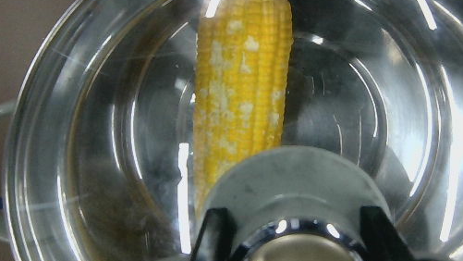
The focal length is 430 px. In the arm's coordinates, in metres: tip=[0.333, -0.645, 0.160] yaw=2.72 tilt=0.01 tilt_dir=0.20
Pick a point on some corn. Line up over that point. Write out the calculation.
Corn: at (244, 44)
Where the gripper would land: (293, 229)
Error right in the picture ≈ -0.019 m
Error up in the picture ≈ 0.066 m
Picture right, in the arm's axes = (cos(yaw), sin(yaw)) = (cos(2.72), sin(2.72)) = (-0.912, 0.409)
Picture up, in the arm's axes = (-sin(yaw), cos(yaw)) = (-0.409, -0.912)
Move = error right × picture right + error up × picture up = -0.019 × (-0.912, 0.409) + 0.066 × (-0.409, -0.912) = (-0.010, -0.068) m
New position = tip + move = (0.333, -0.645) + (-0.010, -0.068) = (0.323, -0.713) m
Distance to move = √((-0.010)² + (-0.068)²) = 0.069 m
Lined up already (within 0.02 m)? 0.069 ≥ 0.02, so no
